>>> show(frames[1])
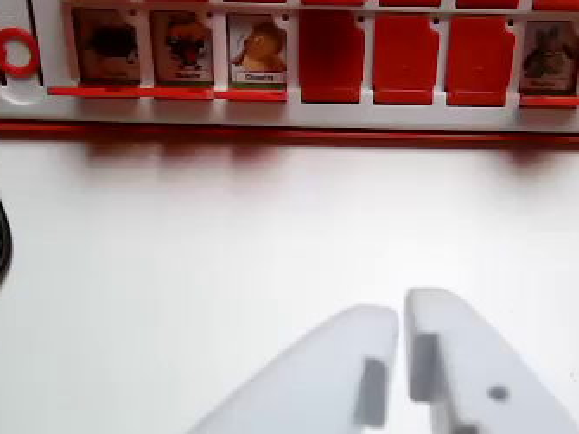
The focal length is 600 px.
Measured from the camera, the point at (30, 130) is 28cm away.
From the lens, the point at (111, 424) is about 21cm away.
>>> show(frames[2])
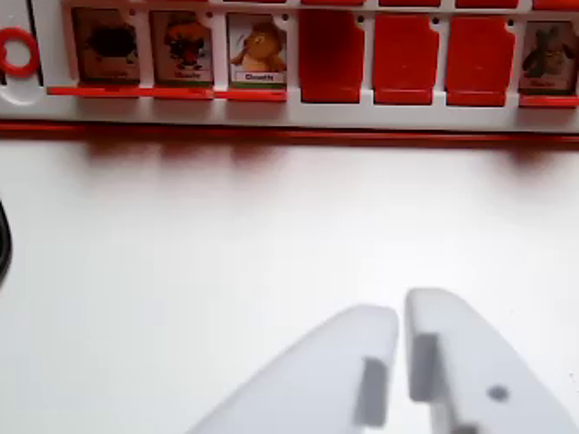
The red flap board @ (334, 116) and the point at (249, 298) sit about 9cm from each other.
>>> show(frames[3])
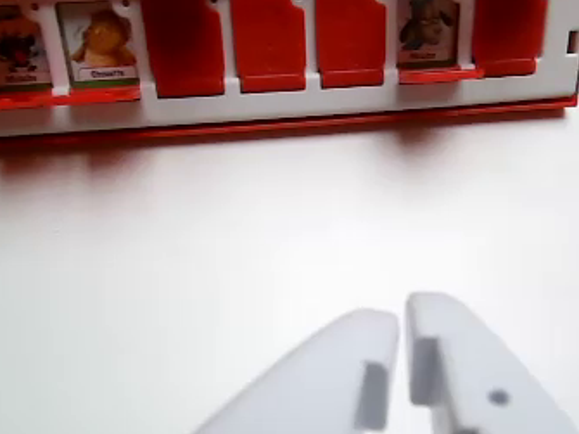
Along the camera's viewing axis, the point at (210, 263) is 22cm out.
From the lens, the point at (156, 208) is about 24cm away.
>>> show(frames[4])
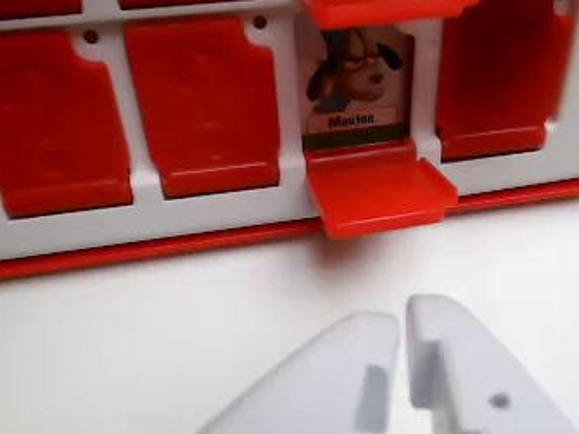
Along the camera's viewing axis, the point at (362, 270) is 15cm out.
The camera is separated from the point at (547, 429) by 7cm.
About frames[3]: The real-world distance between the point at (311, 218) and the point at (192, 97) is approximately 7cm.
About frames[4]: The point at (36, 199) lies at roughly 13cm from the camera.
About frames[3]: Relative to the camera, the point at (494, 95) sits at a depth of 25cm.
